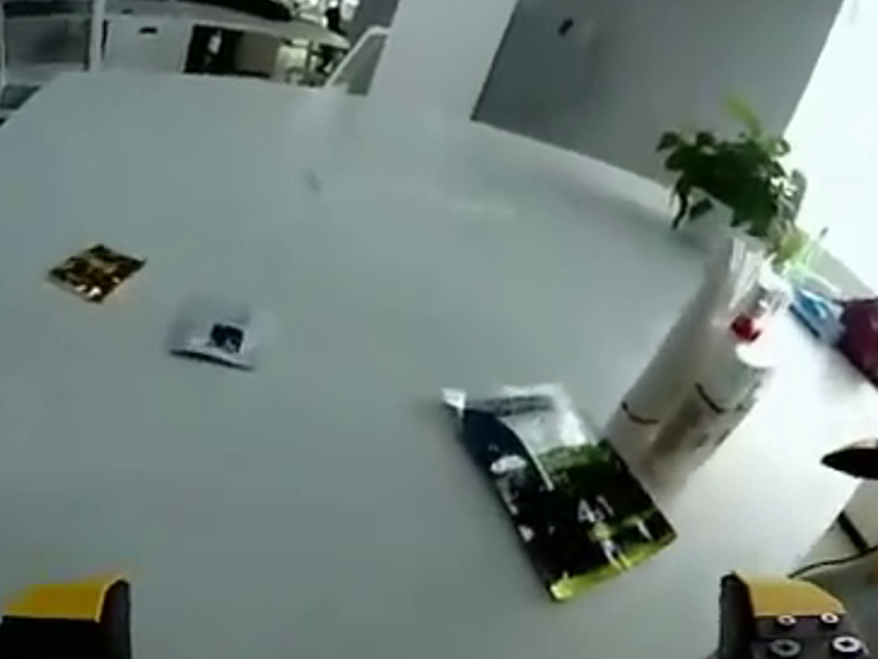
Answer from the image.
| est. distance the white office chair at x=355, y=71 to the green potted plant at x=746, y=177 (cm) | 159.6 |
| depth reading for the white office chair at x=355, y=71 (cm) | 186.9 |
